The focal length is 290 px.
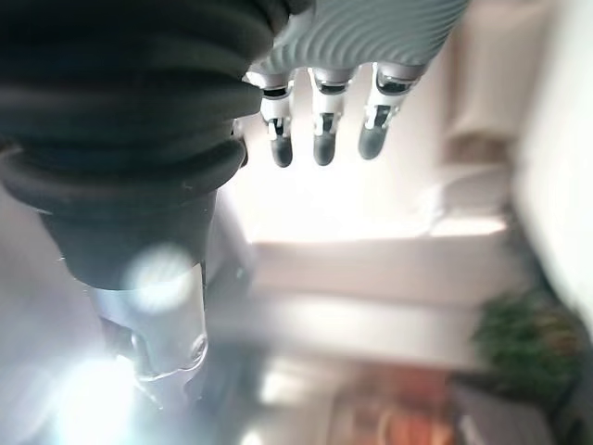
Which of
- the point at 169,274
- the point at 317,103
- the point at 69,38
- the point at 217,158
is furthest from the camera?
the point at 317,103

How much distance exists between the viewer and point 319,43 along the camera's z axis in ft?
0.232

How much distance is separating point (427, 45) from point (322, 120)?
2.71 inches

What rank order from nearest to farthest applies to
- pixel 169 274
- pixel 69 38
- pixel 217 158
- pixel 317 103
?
1. pixel 69 38
2. pixel 217 158
3. pixel 169 274
4. pixel 317 103

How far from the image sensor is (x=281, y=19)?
0.246ft

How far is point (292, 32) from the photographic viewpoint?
6.6 centimetres

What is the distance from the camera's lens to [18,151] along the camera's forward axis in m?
0.052

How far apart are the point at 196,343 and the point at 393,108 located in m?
0.144

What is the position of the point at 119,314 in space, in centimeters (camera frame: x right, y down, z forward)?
(-4.4, 2.1, 7.9)

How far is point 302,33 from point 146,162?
0.153ft

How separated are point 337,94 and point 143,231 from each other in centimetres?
9.8

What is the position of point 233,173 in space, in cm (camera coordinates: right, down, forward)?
(-1.1, -1.4, 6.4)

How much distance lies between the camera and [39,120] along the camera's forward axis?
42 mm

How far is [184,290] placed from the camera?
87 millimetres

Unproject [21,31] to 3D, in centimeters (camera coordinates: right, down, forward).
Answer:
(-3.5, -2.8, 3.8)

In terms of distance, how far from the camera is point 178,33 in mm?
42

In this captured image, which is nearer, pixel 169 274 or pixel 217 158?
pixel 217 158

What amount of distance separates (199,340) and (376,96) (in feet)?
0.436

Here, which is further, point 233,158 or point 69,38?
point 233,158

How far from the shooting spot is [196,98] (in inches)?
1.87

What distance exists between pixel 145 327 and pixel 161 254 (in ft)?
0.077

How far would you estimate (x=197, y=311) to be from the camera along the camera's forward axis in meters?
0.097

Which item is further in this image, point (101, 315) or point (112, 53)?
point (101, 315)
